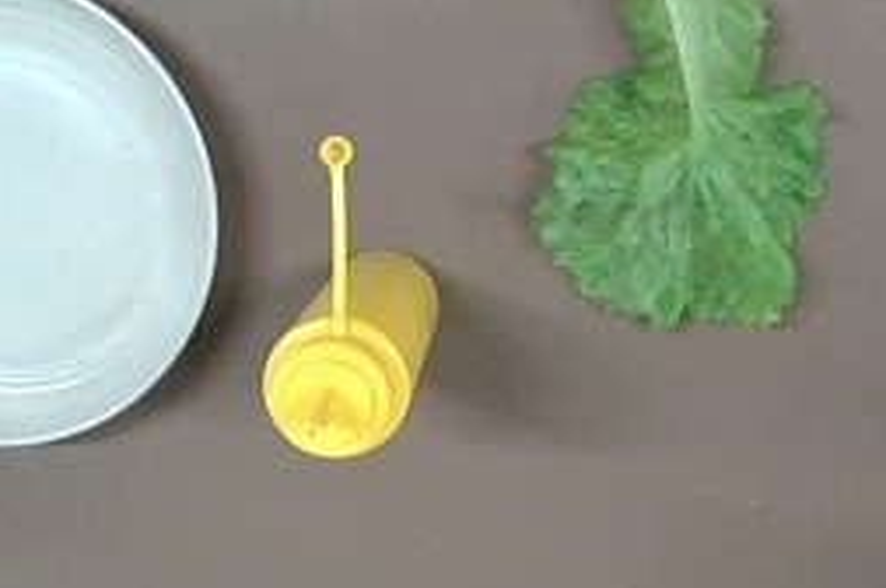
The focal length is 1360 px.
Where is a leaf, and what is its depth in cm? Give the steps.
Position in the image: (688, 169)
Edges: (583, 92), (820, 178)
Size in the image = √((820 − 583)² + (178 − 92)²) = 252 px
Actual size ≈ 10.4 cm
Distance from the camera = focal length × actual size / size in the image = 1360 × 10.4 / 252 = 56.1 cm
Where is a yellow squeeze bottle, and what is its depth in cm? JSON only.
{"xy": [348, 362], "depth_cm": 43.1}
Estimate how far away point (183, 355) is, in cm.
58.5
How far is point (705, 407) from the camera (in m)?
0.584
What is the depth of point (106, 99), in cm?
56.1
